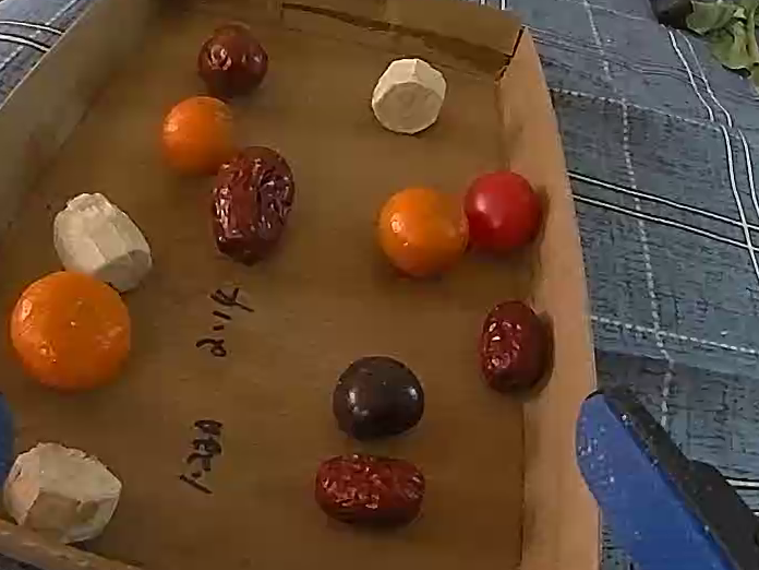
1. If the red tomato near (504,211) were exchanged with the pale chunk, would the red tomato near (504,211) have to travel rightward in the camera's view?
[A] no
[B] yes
[A]
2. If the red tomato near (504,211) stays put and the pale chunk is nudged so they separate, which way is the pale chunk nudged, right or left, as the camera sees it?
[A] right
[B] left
[B]
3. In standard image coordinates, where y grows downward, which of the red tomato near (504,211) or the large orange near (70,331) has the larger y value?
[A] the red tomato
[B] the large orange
[B]
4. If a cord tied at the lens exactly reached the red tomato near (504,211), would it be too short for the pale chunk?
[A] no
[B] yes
[A]
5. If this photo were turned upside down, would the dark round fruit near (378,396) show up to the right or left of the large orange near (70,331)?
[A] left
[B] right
[A]
